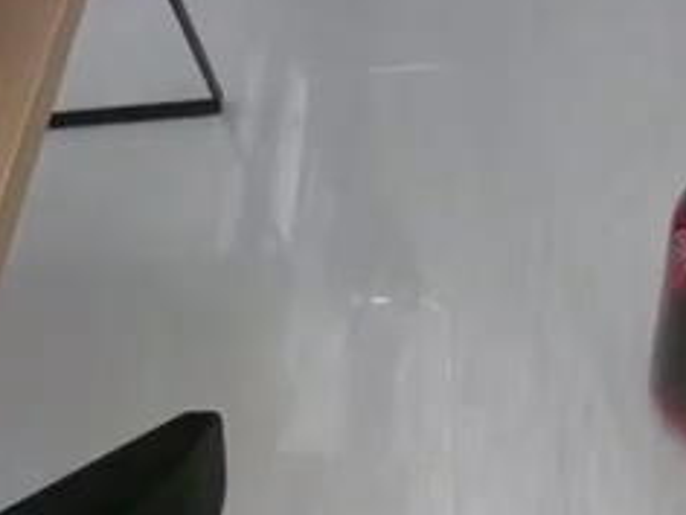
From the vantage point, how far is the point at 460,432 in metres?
0.38

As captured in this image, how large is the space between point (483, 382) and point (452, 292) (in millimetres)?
47

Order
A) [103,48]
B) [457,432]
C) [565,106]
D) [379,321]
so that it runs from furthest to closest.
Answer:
1. [103,48]
2. [565,106]
3. [379,321]
4. [457,432]

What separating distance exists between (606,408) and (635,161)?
0.13m

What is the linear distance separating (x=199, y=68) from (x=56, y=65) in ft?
0.58

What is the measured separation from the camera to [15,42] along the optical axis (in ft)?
1.10

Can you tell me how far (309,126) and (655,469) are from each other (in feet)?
0.81

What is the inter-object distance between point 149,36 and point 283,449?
0.902 feet

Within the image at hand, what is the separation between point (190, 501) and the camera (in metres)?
0.10

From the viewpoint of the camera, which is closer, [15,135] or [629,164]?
[15,135]

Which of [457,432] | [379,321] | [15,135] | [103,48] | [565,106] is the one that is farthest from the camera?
[103,48]

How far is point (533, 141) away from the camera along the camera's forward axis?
45.8cm

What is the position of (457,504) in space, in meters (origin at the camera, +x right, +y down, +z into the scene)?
(0.046, 0.097, 0.364)

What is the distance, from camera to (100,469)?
0.291ft

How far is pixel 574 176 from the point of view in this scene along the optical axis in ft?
1.45

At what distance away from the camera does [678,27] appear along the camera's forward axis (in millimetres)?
482

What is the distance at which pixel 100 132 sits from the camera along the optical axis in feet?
1.71

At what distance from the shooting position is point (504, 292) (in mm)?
413

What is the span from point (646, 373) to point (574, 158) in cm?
11.9

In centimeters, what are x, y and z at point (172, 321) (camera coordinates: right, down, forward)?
(-7.7, 3.0, 44.1)

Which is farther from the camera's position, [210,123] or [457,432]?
[210,123]

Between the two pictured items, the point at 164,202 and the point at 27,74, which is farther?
the point at 164,202

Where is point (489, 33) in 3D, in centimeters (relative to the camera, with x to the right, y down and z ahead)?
(8.0, -12.0, 50.6)
